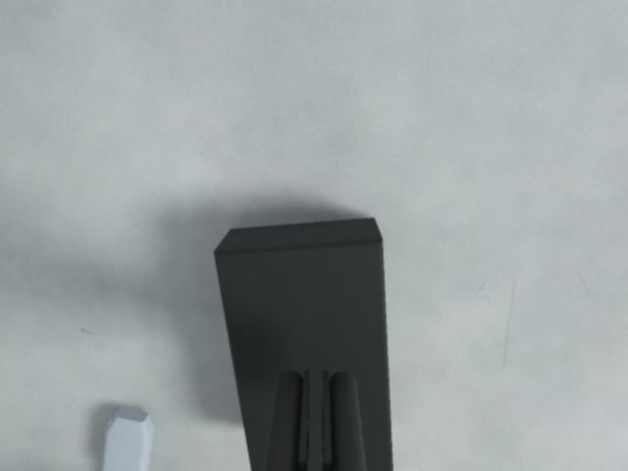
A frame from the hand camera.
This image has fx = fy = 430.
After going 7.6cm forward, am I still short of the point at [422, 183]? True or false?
False
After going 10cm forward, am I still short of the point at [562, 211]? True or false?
False
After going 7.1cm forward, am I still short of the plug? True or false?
False
